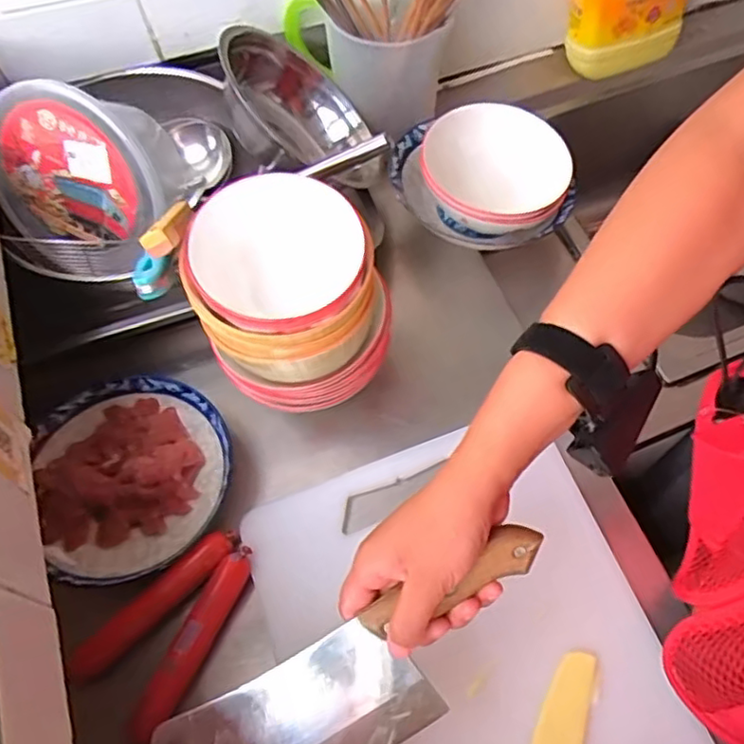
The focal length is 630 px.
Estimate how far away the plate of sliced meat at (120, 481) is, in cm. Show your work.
Endpoints: (133, 377), (133, 580)
True span ≈ 18.3 cm
Span in pixels = 580 - 377 = 203 px
Depth = focal length · true span / span in pixels = 630 · 18.3 / 203 = 56.8 cm
